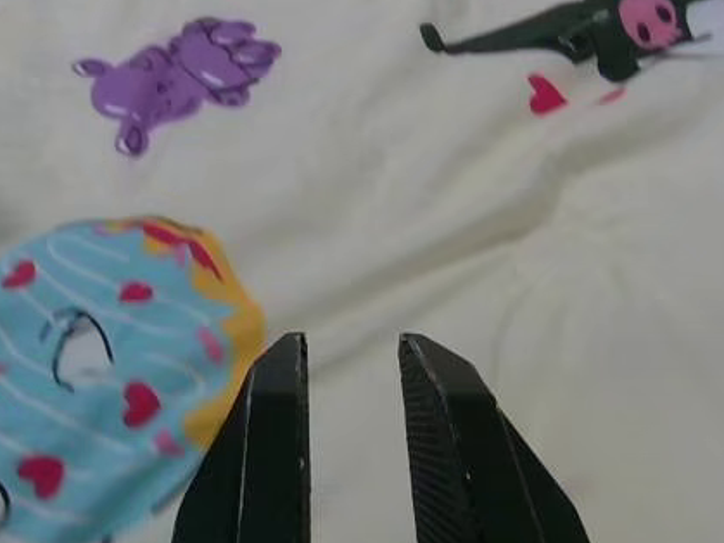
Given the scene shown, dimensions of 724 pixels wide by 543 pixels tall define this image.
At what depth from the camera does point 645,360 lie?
9.23 inches

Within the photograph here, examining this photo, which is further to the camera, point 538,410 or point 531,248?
point 531,248

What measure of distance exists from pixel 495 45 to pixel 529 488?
339mm

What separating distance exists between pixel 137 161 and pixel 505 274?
0.179 meters

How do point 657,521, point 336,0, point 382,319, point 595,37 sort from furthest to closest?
point 336,0
point 595,37
point 382,319
point 657,521

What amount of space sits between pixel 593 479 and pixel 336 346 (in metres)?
0.090

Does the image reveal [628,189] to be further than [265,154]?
No

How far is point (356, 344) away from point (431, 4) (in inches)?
9.75

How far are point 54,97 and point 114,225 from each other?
4.76 inches

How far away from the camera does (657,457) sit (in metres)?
0.214

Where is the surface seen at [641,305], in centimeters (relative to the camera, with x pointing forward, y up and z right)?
(25.0, -1.2, 9.4)

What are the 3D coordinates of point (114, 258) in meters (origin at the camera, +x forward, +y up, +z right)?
(0.280, 0.004, -0.100)

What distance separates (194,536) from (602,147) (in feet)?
0.924

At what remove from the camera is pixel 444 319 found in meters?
0.255

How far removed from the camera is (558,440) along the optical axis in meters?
0.220

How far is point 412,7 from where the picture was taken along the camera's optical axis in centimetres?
41.4

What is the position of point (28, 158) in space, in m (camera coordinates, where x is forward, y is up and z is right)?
(0.332, 0.054, -0.161)

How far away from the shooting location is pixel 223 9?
16.73 inches

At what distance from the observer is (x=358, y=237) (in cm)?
28.9

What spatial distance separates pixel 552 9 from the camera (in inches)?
15.73

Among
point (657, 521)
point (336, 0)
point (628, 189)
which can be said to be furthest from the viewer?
point (336, 0)

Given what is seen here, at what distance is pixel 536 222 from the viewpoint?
0.288 m

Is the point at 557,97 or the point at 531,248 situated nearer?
the point at 531,248
